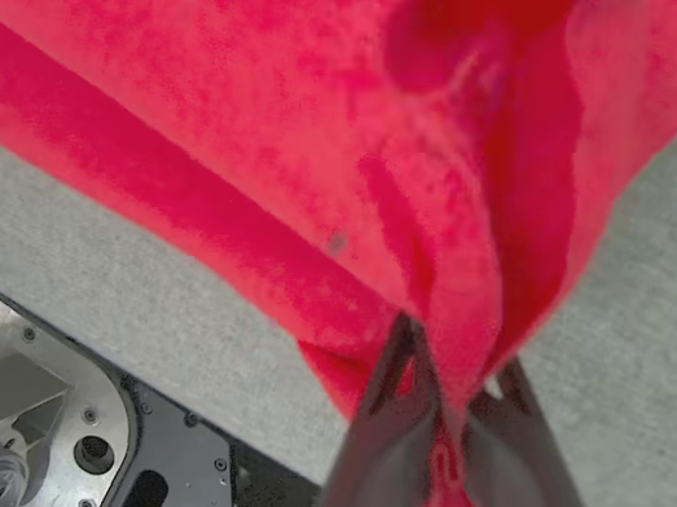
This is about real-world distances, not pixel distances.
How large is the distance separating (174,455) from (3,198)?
0.868 feet

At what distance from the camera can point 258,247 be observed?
0.417 feet

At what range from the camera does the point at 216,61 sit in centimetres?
12.2

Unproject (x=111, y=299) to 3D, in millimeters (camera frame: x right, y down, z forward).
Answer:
(-54, 11, 163)

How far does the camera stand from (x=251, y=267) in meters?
0.13

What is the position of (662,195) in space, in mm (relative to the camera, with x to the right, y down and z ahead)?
(57, -10, 105)

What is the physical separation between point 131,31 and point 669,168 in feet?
0.33

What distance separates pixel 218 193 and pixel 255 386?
0.05 m

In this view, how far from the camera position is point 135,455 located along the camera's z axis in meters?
0.41

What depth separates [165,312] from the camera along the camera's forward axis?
0.517 feet

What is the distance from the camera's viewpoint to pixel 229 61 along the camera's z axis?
0.398 ft

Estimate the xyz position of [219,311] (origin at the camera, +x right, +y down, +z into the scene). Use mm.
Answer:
(-27, 13, 152)

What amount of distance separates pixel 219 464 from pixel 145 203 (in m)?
0.28

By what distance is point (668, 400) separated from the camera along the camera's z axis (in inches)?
4.40

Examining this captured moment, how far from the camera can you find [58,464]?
1.367ft

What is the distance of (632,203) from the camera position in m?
0.11
